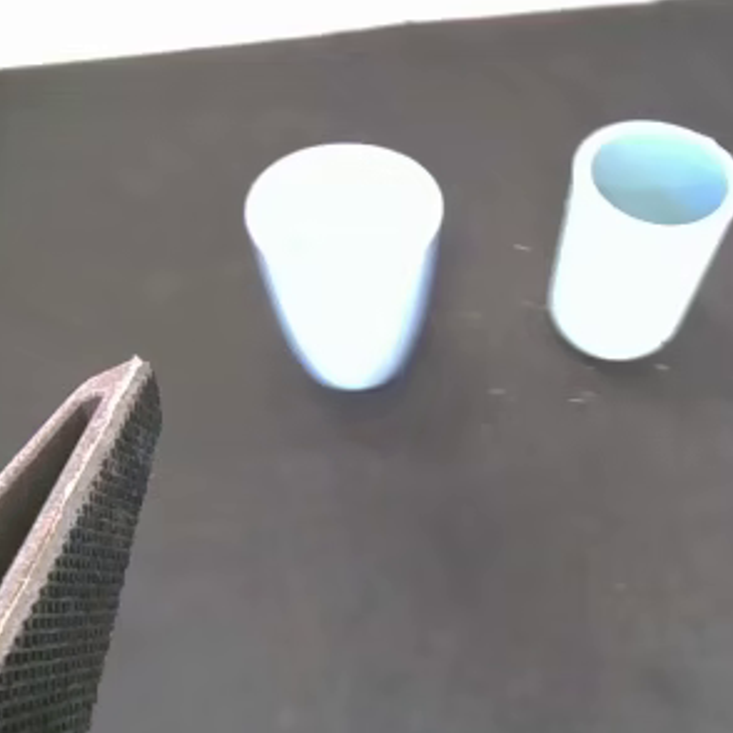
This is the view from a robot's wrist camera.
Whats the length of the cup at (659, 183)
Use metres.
I'd guess 0.113 metres.
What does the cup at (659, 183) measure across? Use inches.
Maybe 2.7 inches.
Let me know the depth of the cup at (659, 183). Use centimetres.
It's about 38.7 centimetres away.
